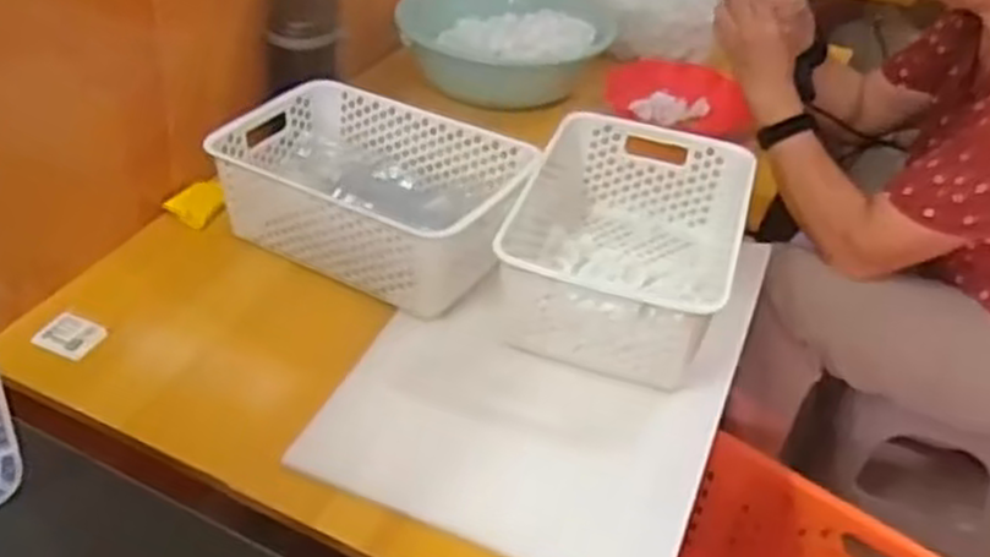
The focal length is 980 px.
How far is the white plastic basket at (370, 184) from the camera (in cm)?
104.0
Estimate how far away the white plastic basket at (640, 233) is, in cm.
97.5
